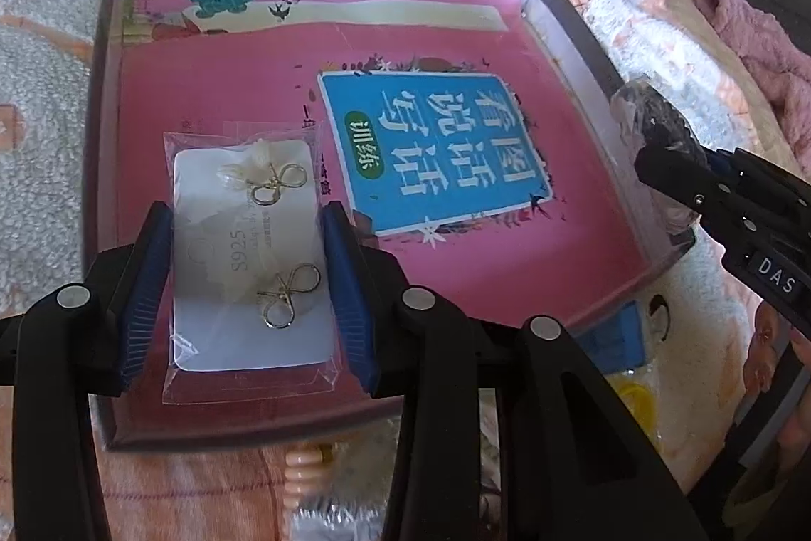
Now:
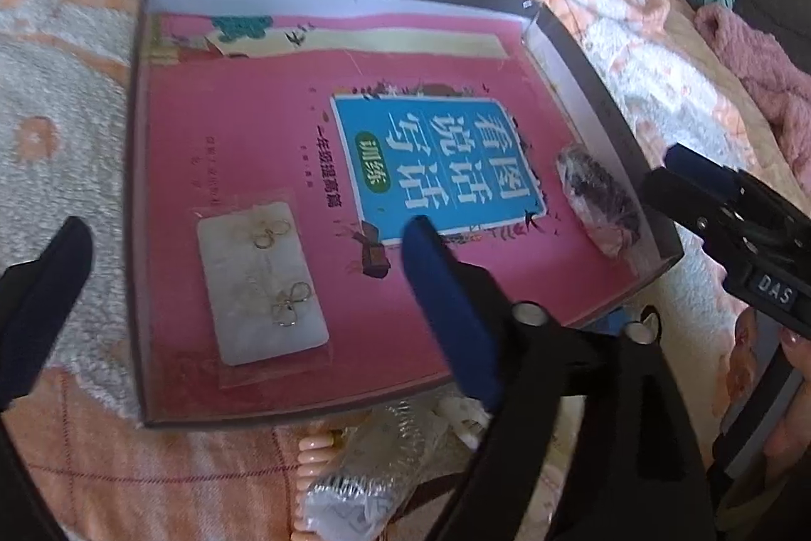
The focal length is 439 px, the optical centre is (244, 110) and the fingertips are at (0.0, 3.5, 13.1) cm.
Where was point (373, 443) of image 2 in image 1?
[365, 459]
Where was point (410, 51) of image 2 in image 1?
[403, 23]
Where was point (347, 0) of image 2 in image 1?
out of view
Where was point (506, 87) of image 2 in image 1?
[507, 62]
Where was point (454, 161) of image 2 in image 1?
[454, 142]
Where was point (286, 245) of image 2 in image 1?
[268, 239]
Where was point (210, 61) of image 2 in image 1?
[186, 38]
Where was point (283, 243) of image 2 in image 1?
[265, 236]
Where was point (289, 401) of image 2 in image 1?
[276, 415]
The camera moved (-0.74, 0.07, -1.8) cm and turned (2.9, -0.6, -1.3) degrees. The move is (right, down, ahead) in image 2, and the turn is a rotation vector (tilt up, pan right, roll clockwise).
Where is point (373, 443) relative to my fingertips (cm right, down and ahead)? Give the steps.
Same point in image 1: (365, 459)
Lens distortion: too large to triangulate
Depth ≈ 11.8 cm
Right of the camera ≈ 4.6 cm
Down from the camera ≈ 11.9 cm
From the fingertips = (right, down, depth) − fingertips = (4.6, 11.9, 11.8) − (0.0, 3.5, 13.1) = (4.6, 8.4, -1.3) cm
Between the fingers? no
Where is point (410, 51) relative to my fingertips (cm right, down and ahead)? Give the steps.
Same point in image 1: (403, 23)
Lens distortion: small
Without the rotation = (403, 23) rotated by (-2.9, 0.6, 1.3) degrees = (409, 49)
Shift in y = 49 − 51 = -2 px, too small to triangulate
Depth ≈ 27.1 cm
Right of the camera ≈ 10.9 cm
Down from the camera ≈ -3.9 cm
From the fingertips = (right, down, depth) − fingertips = (10.9, -3.9, 27.1) − (0.0, 3.5, 13.1) = (10.9, -7.4, 14.0) cm
Between the fingers? no
